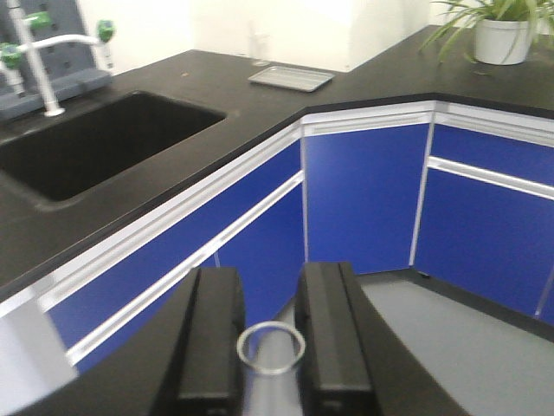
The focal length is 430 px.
Pixel (406, 325) appears at a camera distance of 1.44 m.
The estimated depth of pixel (303, 280) from the camera is 0.12 m.
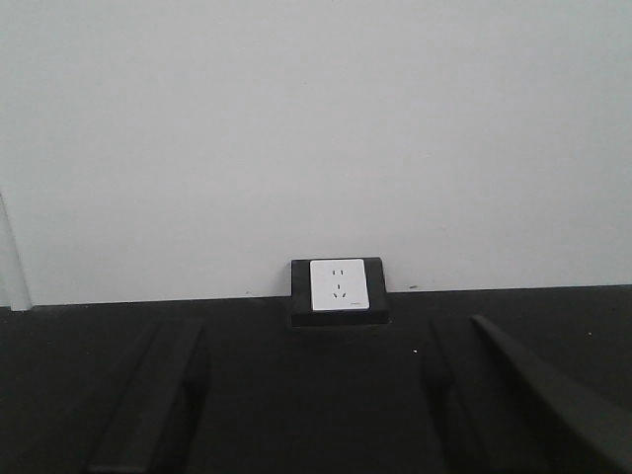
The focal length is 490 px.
Pixel (532, 228) appears at a camera distance of 0.79 m.
The estimated depth of pixel (299, 236) from the camera is 0.78 m.
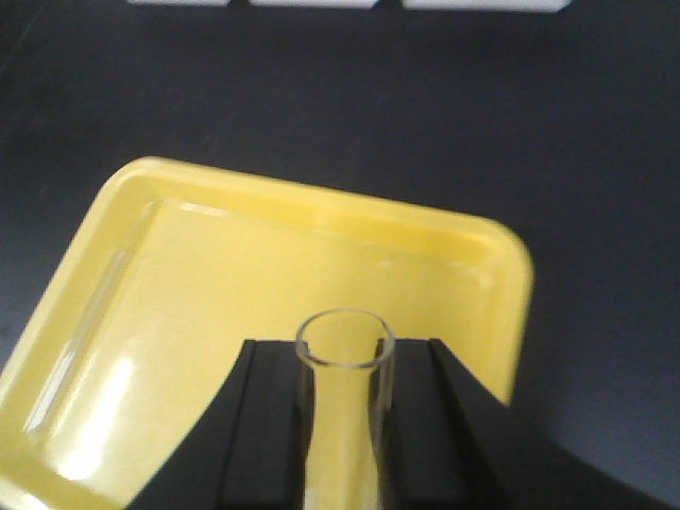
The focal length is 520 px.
Pixel (502, 493) appears at a camera distance of 0.06 m.
The estimated depth of pixel (474, 115) from the camera is 0.40 m.
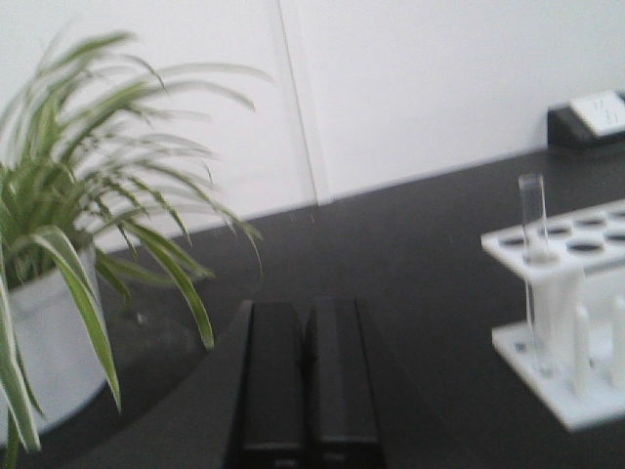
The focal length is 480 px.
Pixel (194, 22) appears at a camera distance of 0.74 m.
The estimated depth of pixel (602, 194) from the camera is 0.66 m.
